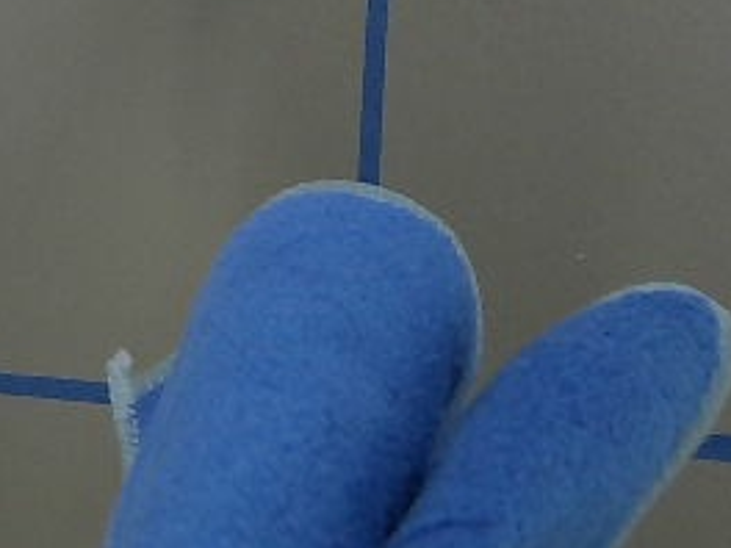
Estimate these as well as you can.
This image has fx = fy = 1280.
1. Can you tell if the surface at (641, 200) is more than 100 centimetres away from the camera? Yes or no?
no
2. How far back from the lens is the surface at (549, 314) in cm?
55.3 centimetres
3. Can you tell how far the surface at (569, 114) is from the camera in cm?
56.4 centimetres
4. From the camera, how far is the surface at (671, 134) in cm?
55.2 centimetres
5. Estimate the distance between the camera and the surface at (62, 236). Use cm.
62.3 centimetres
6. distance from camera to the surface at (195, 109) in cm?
61.4 centimetres
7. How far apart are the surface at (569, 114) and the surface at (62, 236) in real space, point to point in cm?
24.8 centimetres
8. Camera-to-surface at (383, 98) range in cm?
58.8 centimetres
